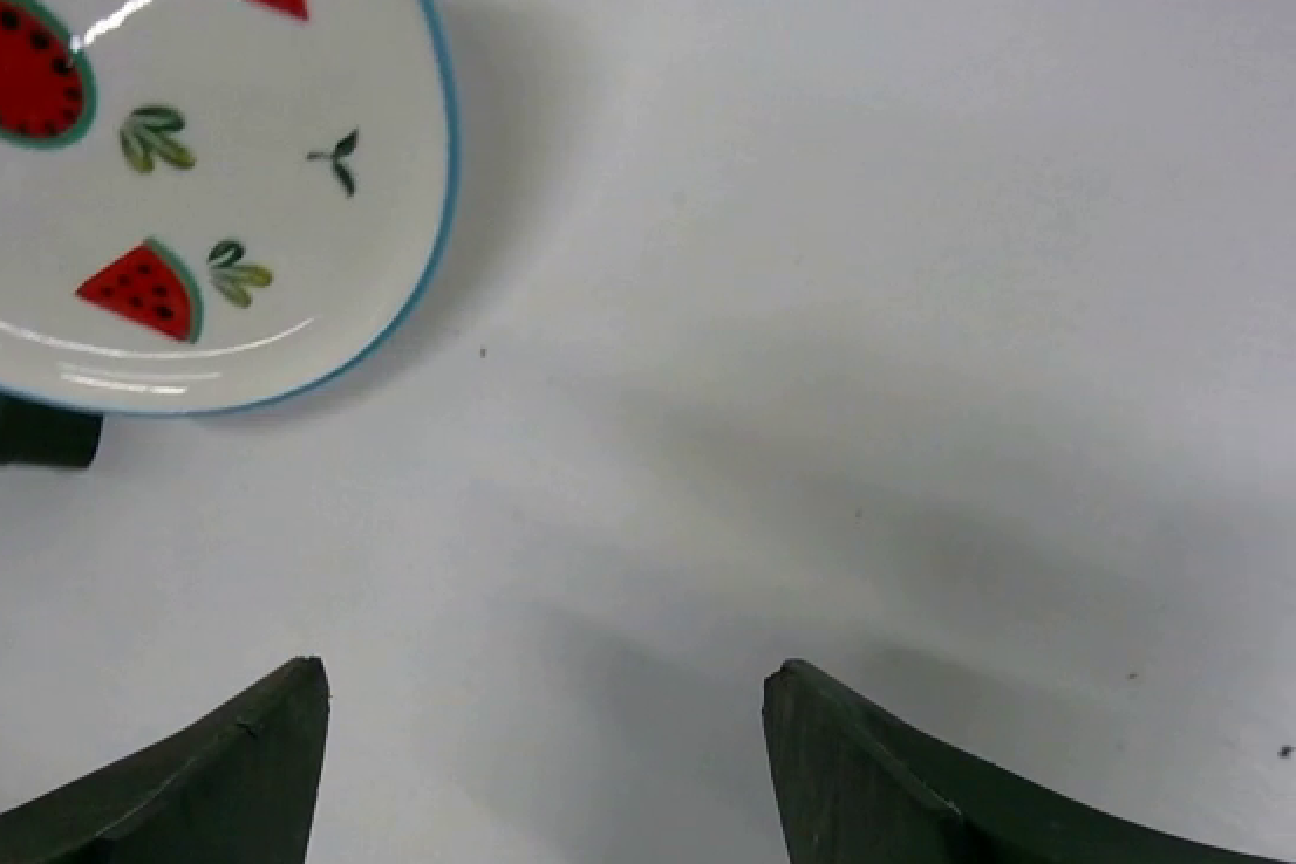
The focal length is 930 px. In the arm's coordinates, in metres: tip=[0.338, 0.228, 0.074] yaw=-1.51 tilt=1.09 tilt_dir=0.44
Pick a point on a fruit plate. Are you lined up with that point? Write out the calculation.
Fruit plate: at (153, 195)
Going straight down, the gripper lands at: (760, 670)
Gap right in the image: about -0.131 m
Gap up in the image: about 0.125 m
Image right, in the arm's axes = (cos(yaw), sin(yaw)) = (cos(-1.51), sin(-1.51)) = (0.061, -0.998)
Image up, in the arm's axes = (-sin(yaw), cos(yaw)) = (0.998, 0.061)
Move = gap right * image right + gap up * image up = -0.131 * (0.061, -0.998) + 0.125 * (0.998, 0.061) = (0.117, 0.138) m
Target = tip + move = (0.338, 0.228) + (0.117, 0.138) = (0.455, 0.366) m
Distance to move = sqrt(0.117^2 + 0.138^2) = 0.181 m
Lined up (within 0.02 m)? 0.181 >= 0.02, so no
